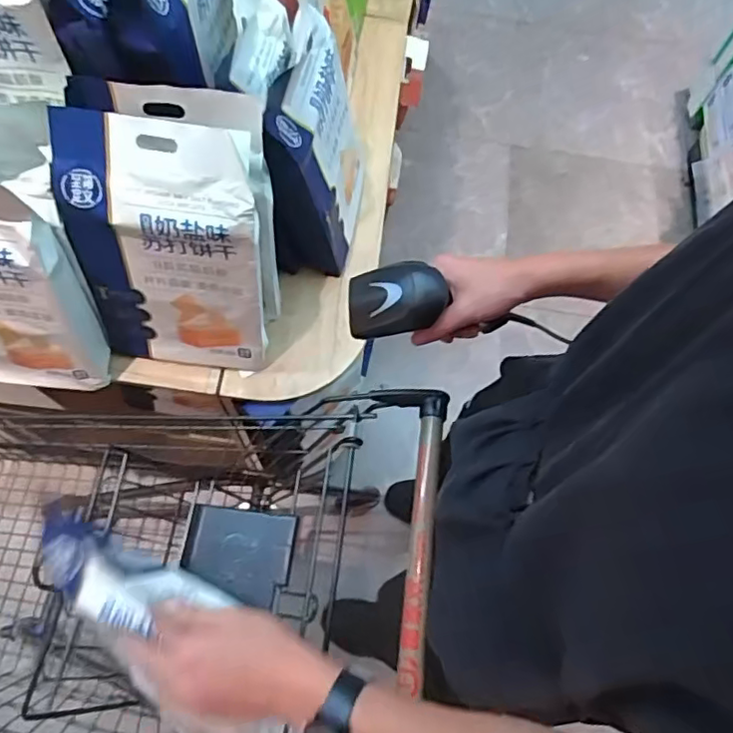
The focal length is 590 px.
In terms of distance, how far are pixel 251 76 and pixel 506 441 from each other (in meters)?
0.506

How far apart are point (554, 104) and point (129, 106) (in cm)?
184.4

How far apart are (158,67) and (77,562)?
48.7 cm

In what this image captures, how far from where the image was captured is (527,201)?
1836 millimetres

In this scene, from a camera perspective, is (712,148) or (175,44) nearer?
(175,44)

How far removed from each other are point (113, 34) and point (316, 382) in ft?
1.569

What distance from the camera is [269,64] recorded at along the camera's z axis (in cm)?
70.3

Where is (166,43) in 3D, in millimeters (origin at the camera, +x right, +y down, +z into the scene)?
(-193, -313, 551)

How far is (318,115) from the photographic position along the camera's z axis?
2.378ft

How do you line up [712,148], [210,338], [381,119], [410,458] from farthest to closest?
[712,148], [410,458], [381,119], [210,338]

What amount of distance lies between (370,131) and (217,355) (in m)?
0.485

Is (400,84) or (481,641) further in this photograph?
(400,84)

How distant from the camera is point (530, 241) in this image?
5.759ft

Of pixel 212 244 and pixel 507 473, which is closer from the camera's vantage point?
pixel 507 473

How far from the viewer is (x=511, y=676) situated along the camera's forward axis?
485mm

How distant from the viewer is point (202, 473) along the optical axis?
3.671 feet

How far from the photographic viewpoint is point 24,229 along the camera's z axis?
0.586 metres

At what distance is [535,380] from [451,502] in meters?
0.137

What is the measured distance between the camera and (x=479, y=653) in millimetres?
510

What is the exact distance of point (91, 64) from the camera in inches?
22.72

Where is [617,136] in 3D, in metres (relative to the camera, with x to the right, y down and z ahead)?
(0.896, -0.823, 2.053)

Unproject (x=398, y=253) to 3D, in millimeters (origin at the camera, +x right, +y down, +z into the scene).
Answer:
(94, -332, 1703)

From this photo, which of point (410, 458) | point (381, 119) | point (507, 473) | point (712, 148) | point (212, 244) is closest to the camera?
point (507, 473)
